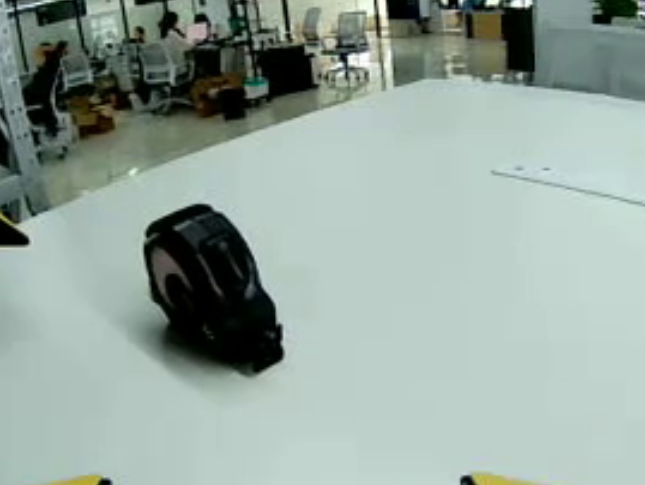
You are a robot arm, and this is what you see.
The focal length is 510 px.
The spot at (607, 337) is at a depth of 28.2 cm.
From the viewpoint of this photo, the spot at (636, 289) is 32.2 cm away.
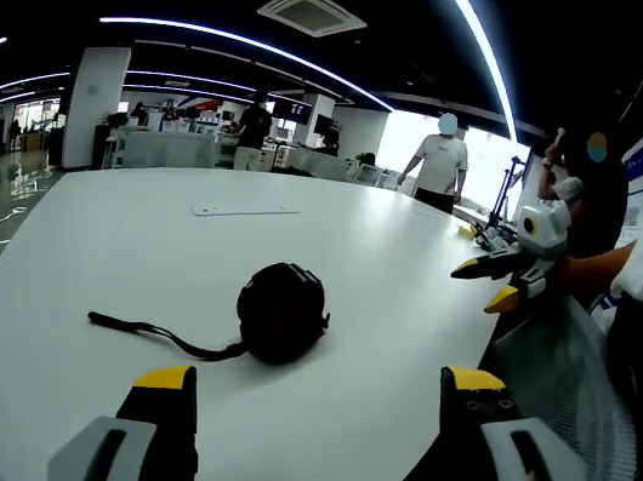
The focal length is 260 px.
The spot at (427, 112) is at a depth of 535.7 cm.
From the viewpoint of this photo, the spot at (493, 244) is 95.3 cm away.
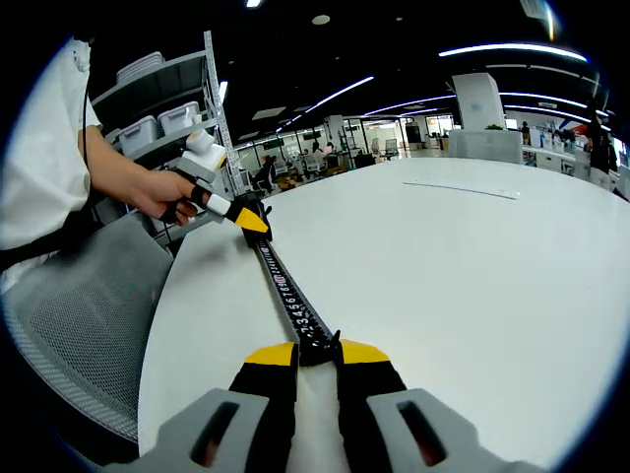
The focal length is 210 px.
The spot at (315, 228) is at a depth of 34.0 cm.
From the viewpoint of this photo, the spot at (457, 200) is 30.6 cm away.
